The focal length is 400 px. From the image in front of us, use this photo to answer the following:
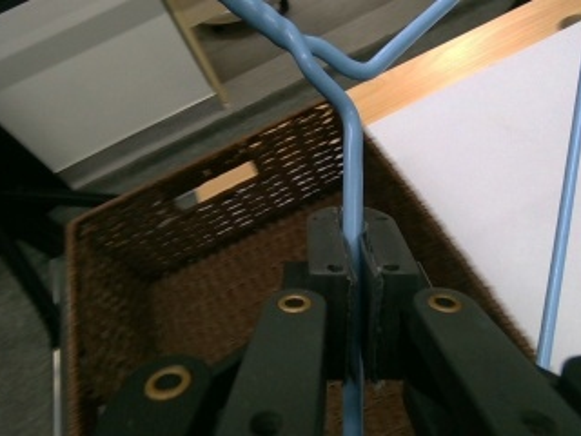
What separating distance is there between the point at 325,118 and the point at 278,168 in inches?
2.55

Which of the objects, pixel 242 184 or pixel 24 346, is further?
pixel 24 346

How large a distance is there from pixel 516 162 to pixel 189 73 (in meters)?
1.237

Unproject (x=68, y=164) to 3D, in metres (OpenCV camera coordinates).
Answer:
(-0.820, -0.198, 1.485)

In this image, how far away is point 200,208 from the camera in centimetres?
38.4

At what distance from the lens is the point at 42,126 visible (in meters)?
1.346

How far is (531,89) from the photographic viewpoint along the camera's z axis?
0.434 meters

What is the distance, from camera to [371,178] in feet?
1.130

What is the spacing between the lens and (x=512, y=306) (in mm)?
322

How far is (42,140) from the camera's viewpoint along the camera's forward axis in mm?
1384

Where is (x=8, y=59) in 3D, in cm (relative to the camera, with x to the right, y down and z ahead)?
(-81.8, -46.1, 117.1)

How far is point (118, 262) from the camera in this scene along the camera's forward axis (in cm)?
38.7

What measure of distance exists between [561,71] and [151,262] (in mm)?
502

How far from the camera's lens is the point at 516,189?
0.376 meters

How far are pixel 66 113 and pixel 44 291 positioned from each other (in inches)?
23.36

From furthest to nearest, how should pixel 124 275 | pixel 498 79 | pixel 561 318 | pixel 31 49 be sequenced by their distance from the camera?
pixel 31 49 > pixel 498 79 > pixel 124 275 > pixel 561 318

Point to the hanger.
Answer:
(353, 171)

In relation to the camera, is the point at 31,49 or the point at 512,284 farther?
the point at 31,49
